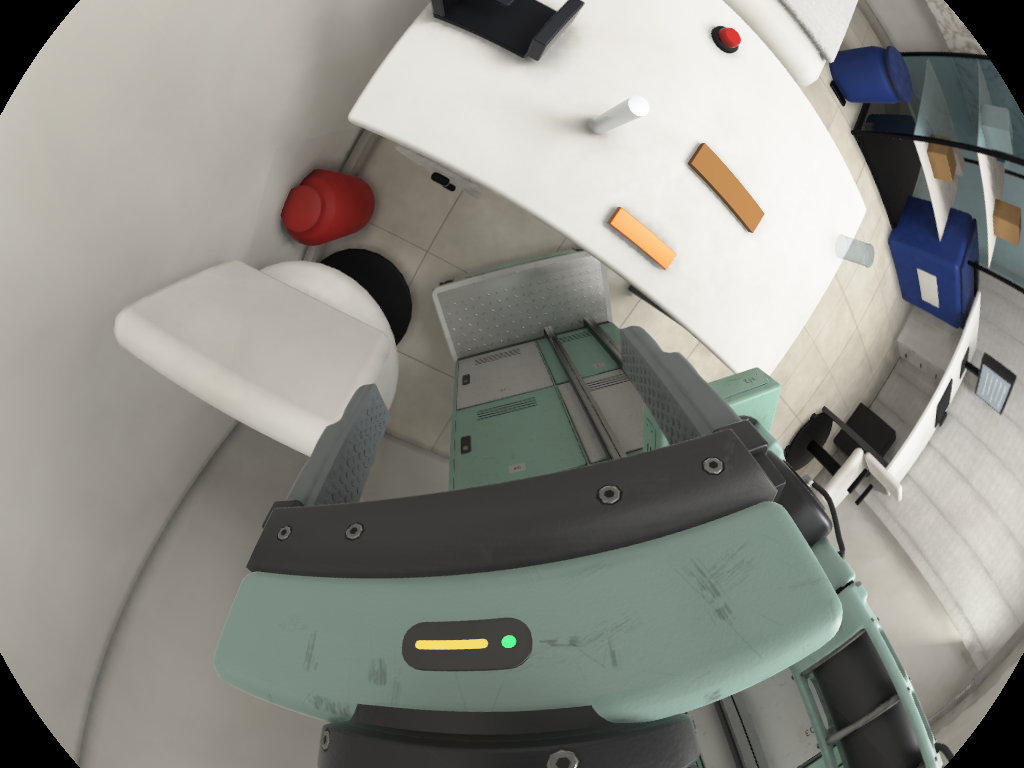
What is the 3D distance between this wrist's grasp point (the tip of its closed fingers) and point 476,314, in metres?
0.995

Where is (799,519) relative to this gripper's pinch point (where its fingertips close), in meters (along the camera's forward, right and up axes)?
(0.061, 0.256, -0.122)

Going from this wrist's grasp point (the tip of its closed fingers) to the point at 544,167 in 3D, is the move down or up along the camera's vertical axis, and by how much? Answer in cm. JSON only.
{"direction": "up", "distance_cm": 30.0}

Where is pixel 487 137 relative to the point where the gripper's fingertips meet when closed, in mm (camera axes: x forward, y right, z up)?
(242, -27, 334)

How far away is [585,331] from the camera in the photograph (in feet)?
3.666

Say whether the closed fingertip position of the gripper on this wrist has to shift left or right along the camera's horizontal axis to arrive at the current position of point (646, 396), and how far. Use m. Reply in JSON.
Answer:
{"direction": "right", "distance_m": 0.057}

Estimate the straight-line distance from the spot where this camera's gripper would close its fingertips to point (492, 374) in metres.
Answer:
0.858

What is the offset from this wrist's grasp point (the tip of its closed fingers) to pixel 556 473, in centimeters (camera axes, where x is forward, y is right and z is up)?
(-8.7, 1.5, -2.1)

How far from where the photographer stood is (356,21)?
386 mm

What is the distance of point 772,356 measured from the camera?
0.628 meters

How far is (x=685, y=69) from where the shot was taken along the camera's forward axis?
34.2 centimetres

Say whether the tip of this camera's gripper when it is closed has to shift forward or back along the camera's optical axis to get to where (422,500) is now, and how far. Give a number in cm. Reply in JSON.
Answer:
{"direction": "back", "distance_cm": 8.6}

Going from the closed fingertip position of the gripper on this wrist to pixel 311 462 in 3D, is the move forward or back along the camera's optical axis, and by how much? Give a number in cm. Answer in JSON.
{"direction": "back", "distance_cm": 4.6}

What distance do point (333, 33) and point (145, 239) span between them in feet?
1.698

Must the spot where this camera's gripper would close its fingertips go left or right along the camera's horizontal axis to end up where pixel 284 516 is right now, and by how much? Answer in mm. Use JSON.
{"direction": "left", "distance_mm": 49}

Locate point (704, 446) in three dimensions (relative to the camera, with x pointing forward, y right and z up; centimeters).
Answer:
(6.1, 3.8, -1.2)

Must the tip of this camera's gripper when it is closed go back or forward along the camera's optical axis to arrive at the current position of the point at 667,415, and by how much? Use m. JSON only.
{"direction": "back", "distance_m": 0.048}

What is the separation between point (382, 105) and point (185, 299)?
393 mm

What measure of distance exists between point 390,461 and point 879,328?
338.9 cm

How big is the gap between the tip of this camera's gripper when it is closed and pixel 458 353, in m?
1.044
